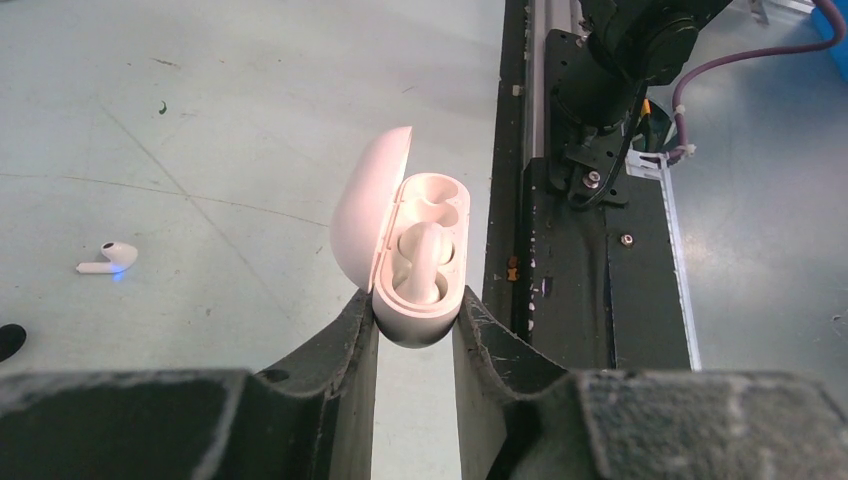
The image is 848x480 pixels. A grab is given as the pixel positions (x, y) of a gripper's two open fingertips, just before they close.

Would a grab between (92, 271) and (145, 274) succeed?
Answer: No

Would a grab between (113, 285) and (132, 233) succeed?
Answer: Yes

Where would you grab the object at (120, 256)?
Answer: [[117, 283], [129, 234]]

